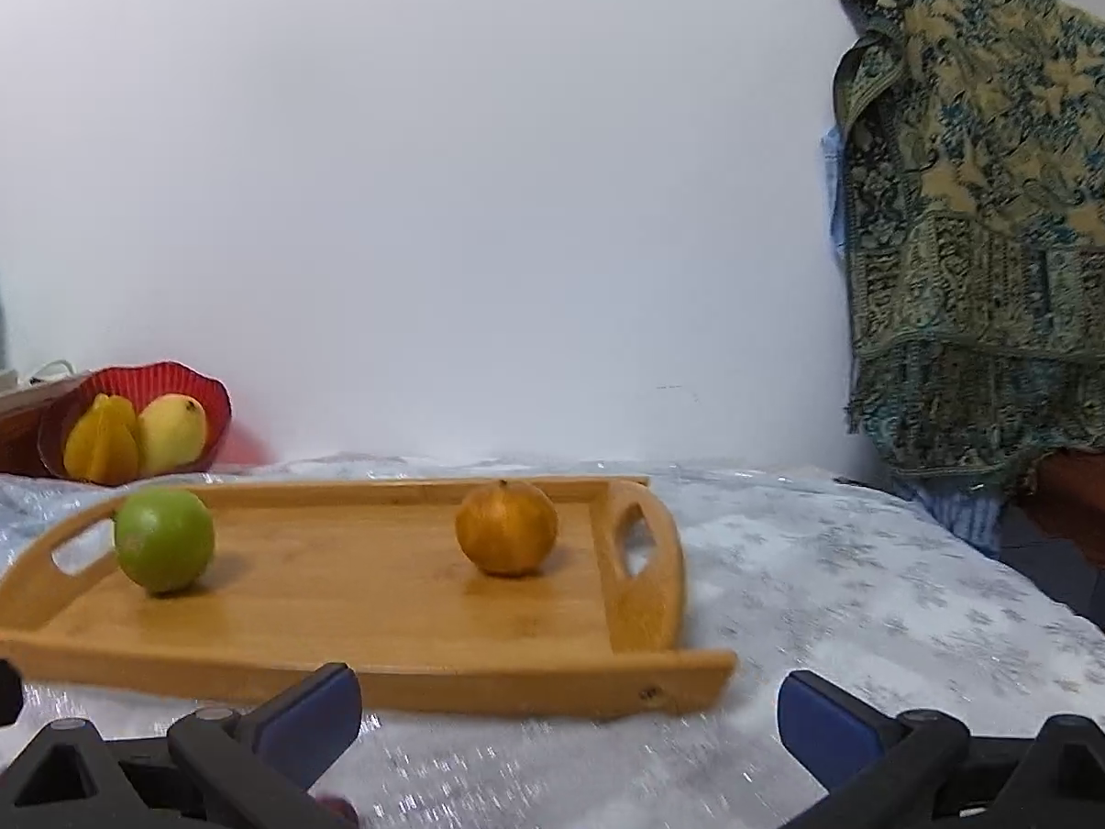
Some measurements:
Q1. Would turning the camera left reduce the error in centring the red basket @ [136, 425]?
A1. Yes

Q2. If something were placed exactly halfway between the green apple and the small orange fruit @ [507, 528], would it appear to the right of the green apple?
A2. Yes

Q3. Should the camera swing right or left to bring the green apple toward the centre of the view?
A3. Left

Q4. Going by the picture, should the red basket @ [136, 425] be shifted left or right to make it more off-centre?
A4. Left

